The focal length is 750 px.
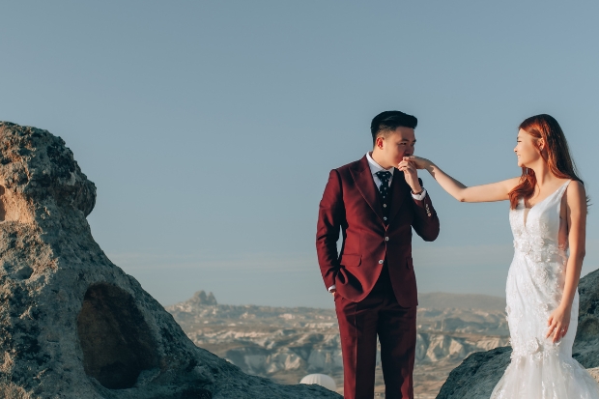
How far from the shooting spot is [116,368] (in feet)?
26.4

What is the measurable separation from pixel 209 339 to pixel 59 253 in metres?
50.9

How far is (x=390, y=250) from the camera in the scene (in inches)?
174

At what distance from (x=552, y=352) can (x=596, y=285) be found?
226 inches

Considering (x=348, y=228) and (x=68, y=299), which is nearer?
(x=348, y=228)

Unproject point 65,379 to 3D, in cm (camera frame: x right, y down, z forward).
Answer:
(-211, 162, 673)

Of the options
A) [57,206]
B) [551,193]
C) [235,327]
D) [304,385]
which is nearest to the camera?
[551,193]

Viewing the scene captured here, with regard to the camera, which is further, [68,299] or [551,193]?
[68,299]

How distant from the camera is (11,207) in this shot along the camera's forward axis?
26.0ft

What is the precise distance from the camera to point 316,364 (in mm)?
46639

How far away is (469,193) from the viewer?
4.43 meters

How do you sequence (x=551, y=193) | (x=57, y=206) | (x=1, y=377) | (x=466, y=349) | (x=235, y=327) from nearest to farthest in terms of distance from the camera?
1. (x=551, y=193)
2. (x=1, y=377)
3. (x=57, y=206)
4. (x=466, y=349)
5. (x=235, y=327)

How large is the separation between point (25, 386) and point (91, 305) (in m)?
1.53

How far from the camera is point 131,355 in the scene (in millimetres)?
8138

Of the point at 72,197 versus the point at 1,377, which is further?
the point at 72,197

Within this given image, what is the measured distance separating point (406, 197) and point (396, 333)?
33.0 inches

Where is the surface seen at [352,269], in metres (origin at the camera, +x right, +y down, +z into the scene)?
(0.32, 0.42, 4.47)

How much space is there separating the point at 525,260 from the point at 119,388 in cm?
517

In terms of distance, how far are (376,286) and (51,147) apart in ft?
16.4

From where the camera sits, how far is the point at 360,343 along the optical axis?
4398mm

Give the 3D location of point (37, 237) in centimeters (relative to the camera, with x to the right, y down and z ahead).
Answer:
(-261, 38, 753)

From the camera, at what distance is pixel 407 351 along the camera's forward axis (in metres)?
4.46

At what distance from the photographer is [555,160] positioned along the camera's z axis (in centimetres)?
400
